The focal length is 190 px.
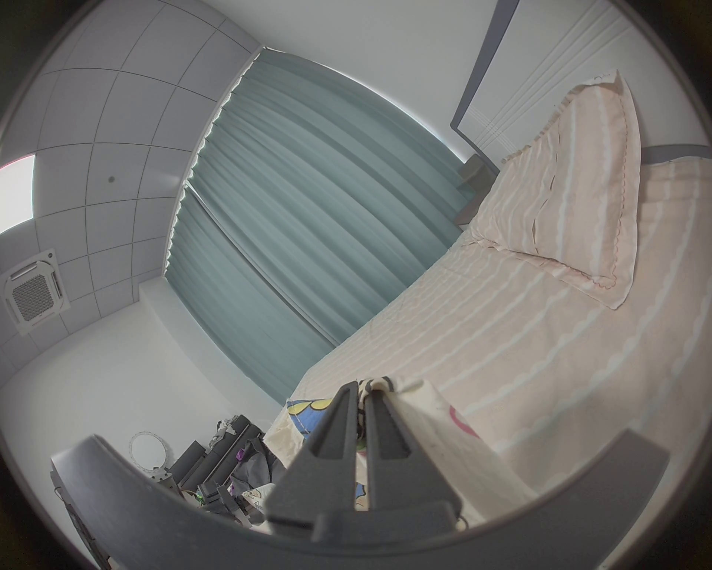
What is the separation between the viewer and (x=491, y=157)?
2.294 ft

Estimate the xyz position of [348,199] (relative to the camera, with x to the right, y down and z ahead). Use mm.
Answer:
(-56, -619, 1330)

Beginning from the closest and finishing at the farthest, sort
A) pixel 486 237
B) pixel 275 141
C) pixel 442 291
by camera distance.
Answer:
pixel 486 237, pixel 442 291, pixel 275 141

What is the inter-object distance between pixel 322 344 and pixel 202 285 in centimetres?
172.0

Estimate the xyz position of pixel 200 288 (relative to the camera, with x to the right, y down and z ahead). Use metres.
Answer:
(-1.999, 0.046, 2.044)

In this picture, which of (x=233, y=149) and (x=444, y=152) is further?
(x=233, y=149)

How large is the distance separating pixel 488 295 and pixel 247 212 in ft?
6.121

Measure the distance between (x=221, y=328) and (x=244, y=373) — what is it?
2.331ft

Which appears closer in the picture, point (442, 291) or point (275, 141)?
point (442, 291)

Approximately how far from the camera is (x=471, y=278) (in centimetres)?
53.9

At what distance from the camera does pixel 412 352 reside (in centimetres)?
52.4

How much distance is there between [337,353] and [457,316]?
37.46 inches

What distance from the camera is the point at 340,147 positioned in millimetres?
1217

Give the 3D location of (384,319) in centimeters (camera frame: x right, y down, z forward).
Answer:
(15.1, 18.2, 99.3)

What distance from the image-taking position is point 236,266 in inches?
69.82

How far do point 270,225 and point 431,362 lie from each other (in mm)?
1601

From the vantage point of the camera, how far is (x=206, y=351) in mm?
2124

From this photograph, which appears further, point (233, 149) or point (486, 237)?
point (233, 149)

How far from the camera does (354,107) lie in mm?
1097

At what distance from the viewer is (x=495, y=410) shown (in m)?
0.197

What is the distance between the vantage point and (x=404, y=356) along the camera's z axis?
1.766 feet

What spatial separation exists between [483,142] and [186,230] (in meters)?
2.916

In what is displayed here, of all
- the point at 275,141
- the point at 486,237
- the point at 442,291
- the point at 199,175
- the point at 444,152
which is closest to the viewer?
the point at 486,237
